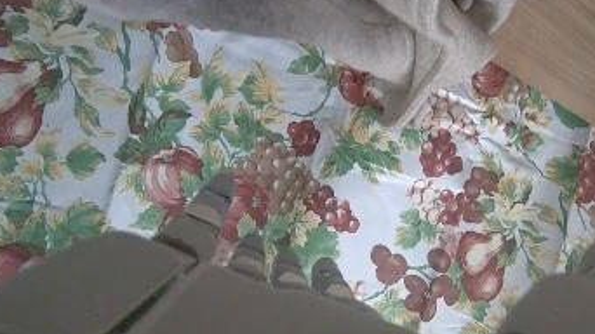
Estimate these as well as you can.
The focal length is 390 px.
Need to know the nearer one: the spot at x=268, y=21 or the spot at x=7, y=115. The spot at x=268, y=21.
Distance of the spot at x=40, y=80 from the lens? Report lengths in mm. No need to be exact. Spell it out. Four hundred seventy-five millimetres.
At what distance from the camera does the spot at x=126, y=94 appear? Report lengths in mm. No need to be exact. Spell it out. Four hundred sixty-seven millimetres.
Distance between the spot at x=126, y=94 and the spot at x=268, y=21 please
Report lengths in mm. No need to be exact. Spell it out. Three hundred fifty millimetres.
